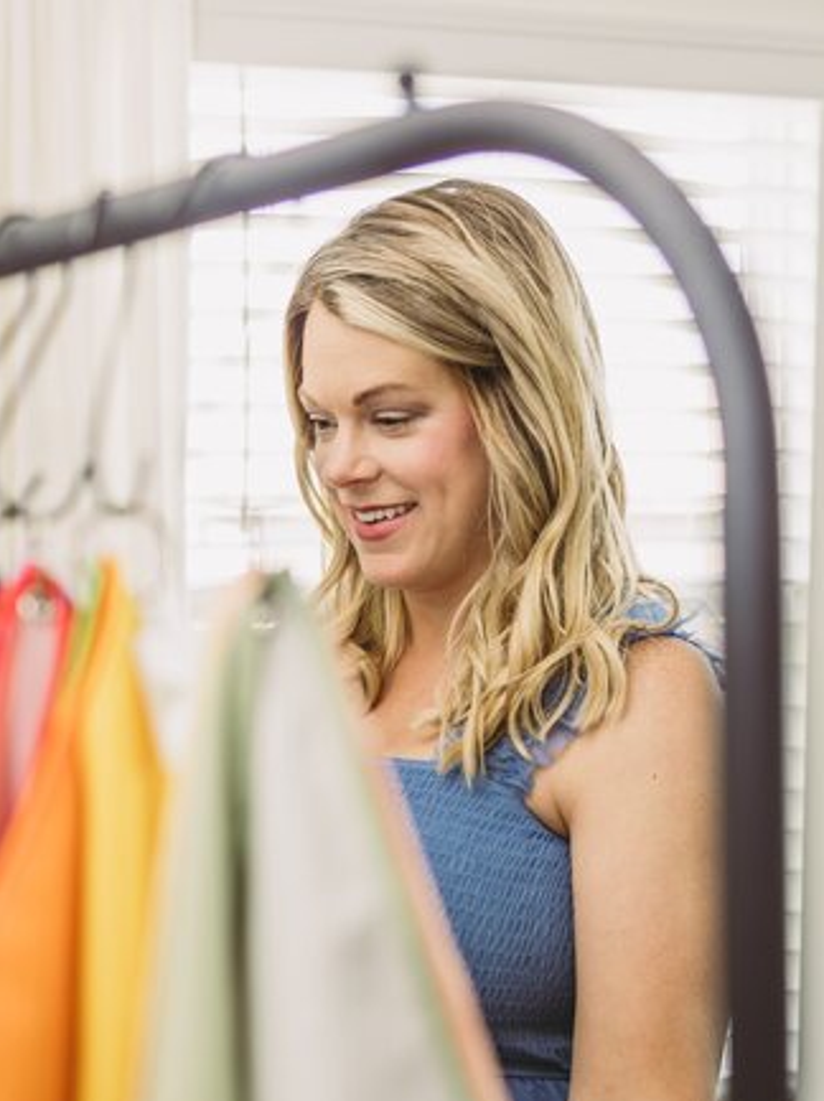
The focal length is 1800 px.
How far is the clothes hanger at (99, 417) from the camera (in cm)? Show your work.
Opposite edges: (122, 255), (153, 588)
Real size: about 11.4 cm
Apparent size = sqrt((153 - 122)^2 + (588 - 255)^2) = 334 px
Distance = focal length * real size / apparent size = 1800 * 11.4 / 334 = 61.4 cm
